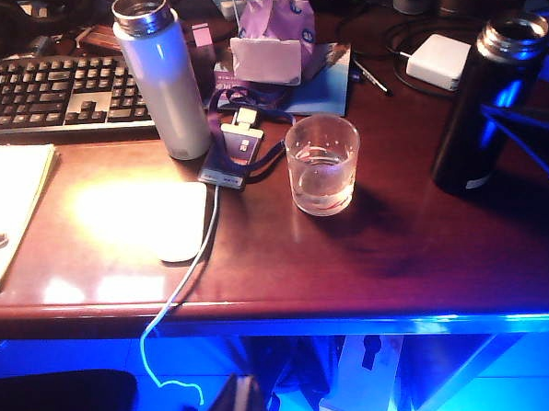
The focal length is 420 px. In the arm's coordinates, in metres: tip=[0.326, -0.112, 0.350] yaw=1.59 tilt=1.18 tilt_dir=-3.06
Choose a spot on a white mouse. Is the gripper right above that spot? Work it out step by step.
White mouse: pixel (179, 220)
Where the gripper would land: below the image
Error right in the image ≈ -0.155 m
Error up in the image ≈ 0.271 m
Image right, in the arm's axes = (cos(yaw), sin(yaw)) = (cos(1.59), sin(1.59)) = (-0.019, 1.000)
Image up, in the arm's axes = (-sin(yaw), cos(yaw)) = (-1.000, -0.019)
Move = error right · image right + error up · image up = -0.155 · (-0.019, 1.000) + 0.271 · (-1.000, -0.019) = (-0.268, -0.160) m
Goal = tip + move = (0.326, -0.112) + (-0.268, -0.160) = (0.058, -0.272) m
Distance to move = √((-0.268)² + (-0.160)²) = 0.312 m
Lined up (within 0.02 m)? 0.312 ≥ 0.02, so no
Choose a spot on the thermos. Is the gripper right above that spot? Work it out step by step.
Thermos: pixel (482, 112)
Where the gripper would land: below the image
Error right in the image ≈ 0.172 m
Error up in the image ≈ 0.302 m
Image right, in the arm's axes = (cos(yaw), sin(yaw)) = (cos(1.59), sin(1.59)) = (-0.019, 1.000)
Image up, in the arm's axes = (-sin(yaw), cos(yaw)) = (-1.000, -0.019)
Move = error right · image right + error up · image up = 0.172 · (-0.019, 1.000) + 0.302 · (-1.000, -0.019) = (-0.305, 0.166) m
Goal = tip + move = (0.326, -0.112) + (-0.305, 0.166) = (0.021, 0.054) m
Distance to move = √((-0.305)² + 0.166²) = 0.347 m
Lined up (within 0.02 m)? 0.347 ≥ 0.02, so no
